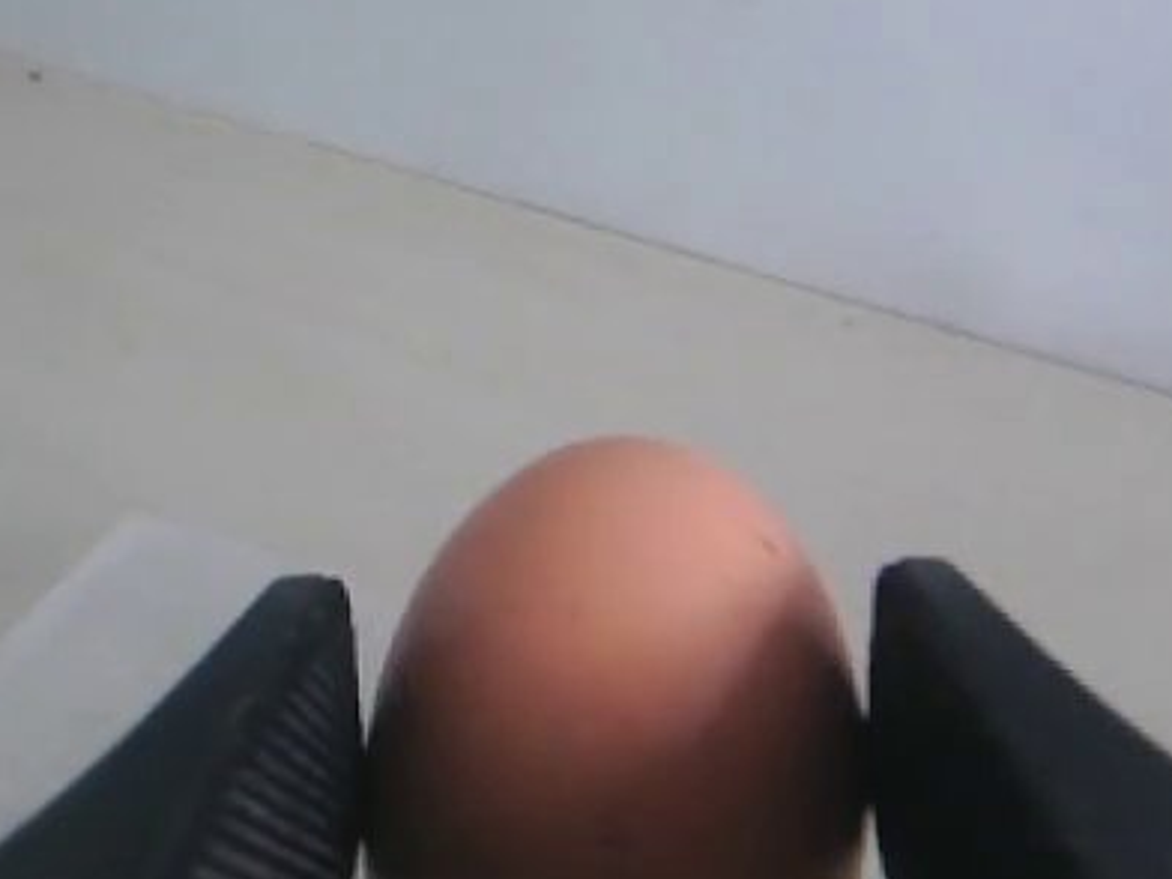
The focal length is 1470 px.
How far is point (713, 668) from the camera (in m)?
0.104
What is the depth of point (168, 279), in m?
0.613
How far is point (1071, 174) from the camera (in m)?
0.481
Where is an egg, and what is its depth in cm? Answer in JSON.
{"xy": [617, 790], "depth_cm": 10.0}
